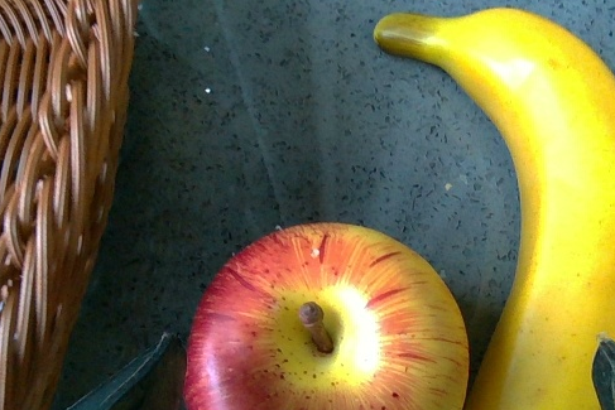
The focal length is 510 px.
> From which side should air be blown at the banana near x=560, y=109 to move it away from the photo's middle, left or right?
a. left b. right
a
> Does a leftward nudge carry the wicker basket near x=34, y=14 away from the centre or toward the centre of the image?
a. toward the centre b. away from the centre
b
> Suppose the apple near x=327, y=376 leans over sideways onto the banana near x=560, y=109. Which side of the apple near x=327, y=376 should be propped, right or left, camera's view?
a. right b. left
a
